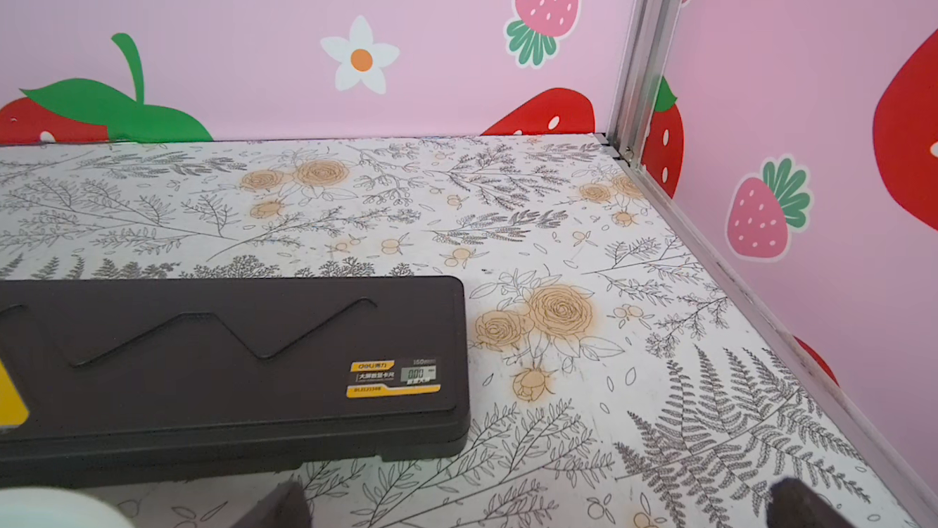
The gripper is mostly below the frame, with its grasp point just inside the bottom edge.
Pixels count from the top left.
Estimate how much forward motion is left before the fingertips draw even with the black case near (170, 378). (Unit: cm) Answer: Around 9.0cm to go.
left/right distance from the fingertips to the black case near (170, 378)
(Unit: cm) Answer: Probably 15.0cm left.
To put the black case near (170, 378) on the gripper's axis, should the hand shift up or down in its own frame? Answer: Shift down.
